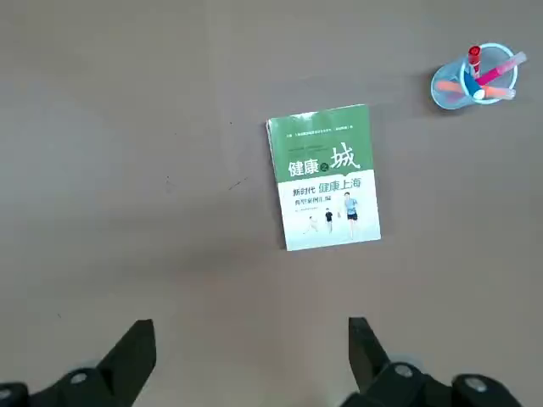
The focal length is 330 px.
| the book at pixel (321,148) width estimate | 17 centimetres |
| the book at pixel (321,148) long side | 24 centimetres |
